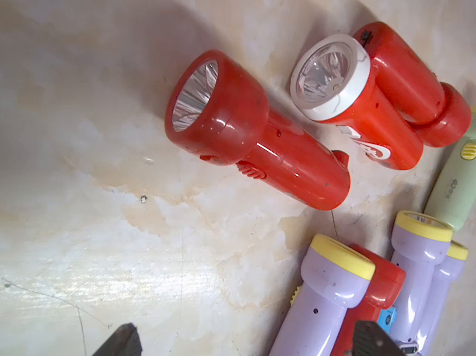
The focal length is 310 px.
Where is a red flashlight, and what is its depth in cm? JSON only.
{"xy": [222, 121], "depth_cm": 12.8}
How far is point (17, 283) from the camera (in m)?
0.137
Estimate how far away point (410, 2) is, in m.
0.255
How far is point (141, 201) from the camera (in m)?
0.161
